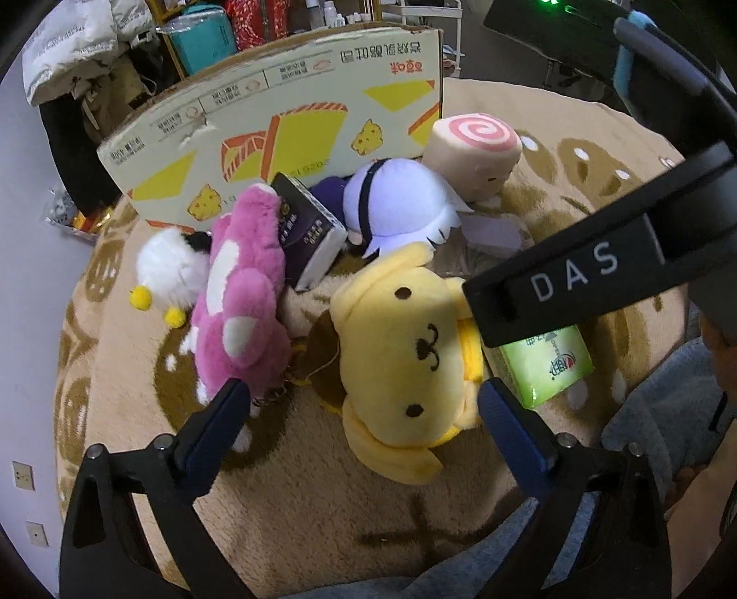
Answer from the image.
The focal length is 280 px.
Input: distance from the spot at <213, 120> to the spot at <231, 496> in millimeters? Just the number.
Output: 222
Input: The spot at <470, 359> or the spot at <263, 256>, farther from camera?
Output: spot at <263, 256>
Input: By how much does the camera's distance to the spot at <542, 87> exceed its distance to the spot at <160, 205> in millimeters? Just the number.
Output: 575
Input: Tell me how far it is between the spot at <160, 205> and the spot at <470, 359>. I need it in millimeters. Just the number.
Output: 218
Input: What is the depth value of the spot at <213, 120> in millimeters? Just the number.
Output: 129
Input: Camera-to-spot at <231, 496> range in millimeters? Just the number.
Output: 121
